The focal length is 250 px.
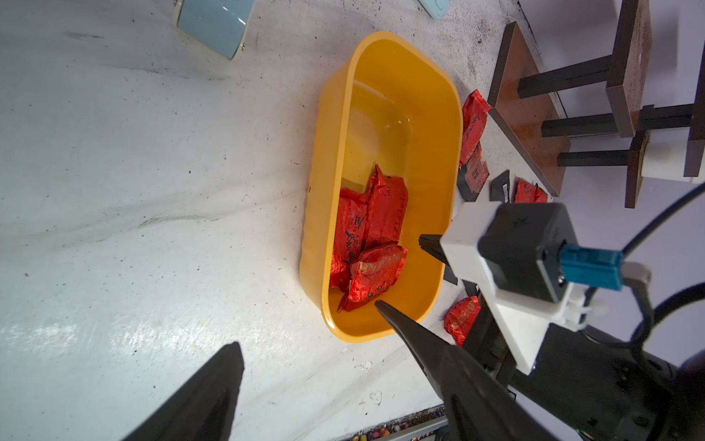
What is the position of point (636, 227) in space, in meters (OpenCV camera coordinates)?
(0.682, 0.015, 0.630)

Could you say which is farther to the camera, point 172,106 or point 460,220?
point 172,106

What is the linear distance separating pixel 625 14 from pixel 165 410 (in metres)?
0.557

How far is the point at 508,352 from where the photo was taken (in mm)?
156

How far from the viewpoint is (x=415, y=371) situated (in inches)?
15.72

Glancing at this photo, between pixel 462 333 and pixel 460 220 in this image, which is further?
pixel 462 333

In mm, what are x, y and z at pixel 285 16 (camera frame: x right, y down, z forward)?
(-58, -163, 212)

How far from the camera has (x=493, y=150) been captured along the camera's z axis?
0.483 metres

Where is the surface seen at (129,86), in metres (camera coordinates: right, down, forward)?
(-0.143, -0.081, 0.156)

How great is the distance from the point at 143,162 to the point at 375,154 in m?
0.211

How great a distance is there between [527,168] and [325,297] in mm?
608

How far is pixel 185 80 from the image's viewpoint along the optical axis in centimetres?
17.4

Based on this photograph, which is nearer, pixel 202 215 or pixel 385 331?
pixel 202 215

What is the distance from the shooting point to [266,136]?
0.702 feet

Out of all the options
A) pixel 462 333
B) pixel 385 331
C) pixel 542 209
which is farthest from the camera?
pixel 462 333

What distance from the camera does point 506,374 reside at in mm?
151

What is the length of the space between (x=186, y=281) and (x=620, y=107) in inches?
21.66

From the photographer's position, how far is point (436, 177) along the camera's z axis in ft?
0.983

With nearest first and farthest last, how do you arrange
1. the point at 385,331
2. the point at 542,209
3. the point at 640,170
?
the point at 542,209 < the point at 385,331 < the point at 640,170

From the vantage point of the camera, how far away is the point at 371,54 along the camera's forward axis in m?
0.216

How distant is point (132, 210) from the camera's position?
0.164 metres

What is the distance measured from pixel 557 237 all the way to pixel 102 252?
0.254 metres

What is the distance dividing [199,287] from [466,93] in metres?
0.433
